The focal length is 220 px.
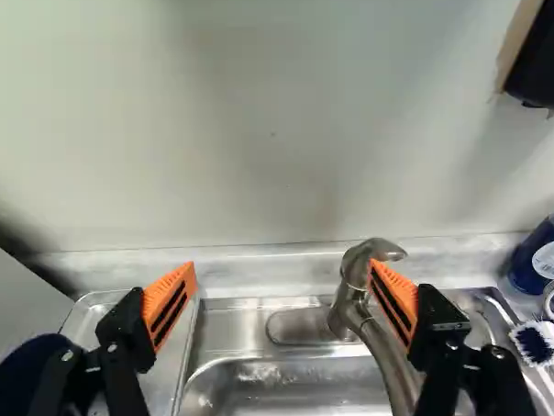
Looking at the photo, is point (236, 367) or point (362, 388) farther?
point (362, 388)

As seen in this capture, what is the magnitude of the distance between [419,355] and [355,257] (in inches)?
5.84

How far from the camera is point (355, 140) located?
0.270 metres

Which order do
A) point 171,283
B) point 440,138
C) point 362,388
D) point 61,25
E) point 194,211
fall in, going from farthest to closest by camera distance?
point 362,388
point 194,211
point 440,138
point 61,25
point 171,283

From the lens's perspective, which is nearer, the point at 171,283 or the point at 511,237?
the point at 171,283

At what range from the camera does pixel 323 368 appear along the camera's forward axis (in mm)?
354

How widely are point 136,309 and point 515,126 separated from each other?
16.66 inches

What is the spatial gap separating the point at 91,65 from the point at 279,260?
13.60 inches

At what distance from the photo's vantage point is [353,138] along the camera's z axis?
0.269m

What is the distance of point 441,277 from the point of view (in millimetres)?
428

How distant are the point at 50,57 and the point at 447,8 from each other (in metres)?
0.366

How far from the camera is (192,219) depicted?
35.8 centimetres

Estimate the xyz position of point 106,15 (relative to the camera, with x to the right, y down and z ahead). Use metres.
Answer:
(-0.146, -0.165, 0.191)

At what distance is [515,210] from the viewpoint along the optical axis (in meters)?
0.357

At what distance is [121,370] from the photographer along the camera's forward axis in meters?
0.093

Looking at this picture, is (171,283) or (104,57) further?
(104,57)

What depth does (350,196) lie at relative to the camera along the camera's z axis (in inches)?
12.93

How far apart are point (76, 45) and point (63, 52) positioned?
0.055ft

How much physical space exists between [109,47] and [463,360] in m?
0.342

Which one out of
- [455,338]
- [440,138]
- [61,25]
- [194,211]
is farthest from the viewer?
[194,211]

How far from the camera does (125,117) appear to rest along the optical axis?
249mm

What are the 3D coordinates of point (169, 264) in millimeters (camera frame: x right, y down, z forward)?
(-192, 103, 393)

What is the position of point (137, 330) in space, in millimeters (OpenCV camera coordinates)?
(-71, 62, 110)
